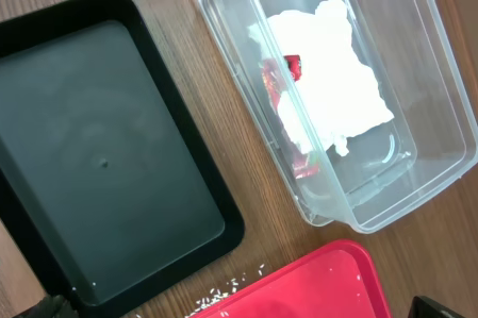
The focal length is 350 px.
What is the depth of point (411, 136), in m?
0.450
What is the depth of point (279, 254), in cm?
40.9
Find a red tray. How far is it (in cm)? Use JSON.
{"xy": [313, 307], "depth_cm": 42.1}
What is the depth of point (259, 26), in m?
0.293
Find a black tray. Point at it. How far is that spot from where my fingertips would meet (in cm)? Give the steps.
Where the fingertips would meet: at (238, 314), depth ≈ 9.5 cm
Black tray: at (48, 89), depth ≈ 32.8 cm
Ahead = object depth - fingertip depth = 32.8 - 9.5 = 23.3 cm
Right of the fingertips ≈ -18.5 cm
Down from the fingertips ≈ -13.2 cm
Total distance = sqrt(ahead^2 + right^2 + down^2) = sqrt(23.3^2 + (-18.5)^2 + (-13.2)^2) = 32.5 cm
